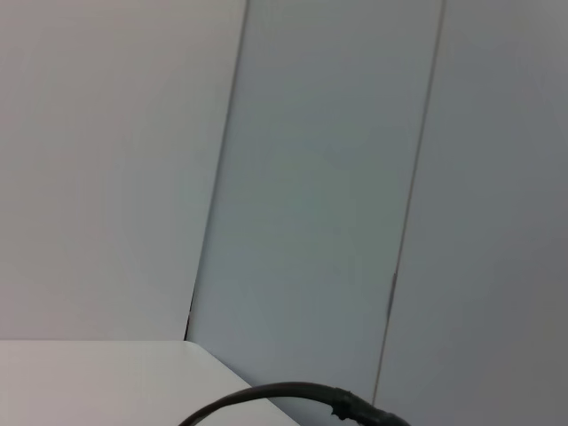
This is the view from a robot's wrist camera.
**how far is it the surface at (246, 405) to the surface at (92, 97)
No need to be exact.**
roughly 45 cm

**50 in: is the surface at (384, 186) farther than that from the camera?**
no

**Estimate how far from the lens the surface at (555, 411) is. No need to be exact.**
I'd estimate 44 cm.

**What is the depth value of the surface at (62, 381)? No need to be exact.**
Looks like 62 cm.

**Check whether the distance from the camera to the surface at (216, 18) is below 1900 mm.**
yes

